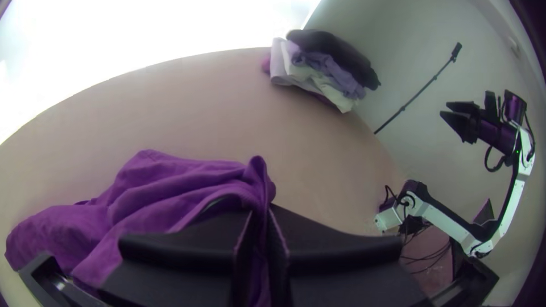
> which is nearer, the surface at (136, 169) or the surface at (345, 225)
The surface at (136, 169).
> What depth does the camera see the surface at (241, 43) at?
78.1 centimetres.
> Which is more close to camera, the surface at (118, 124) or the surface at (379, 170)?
The surface at (118, 124).
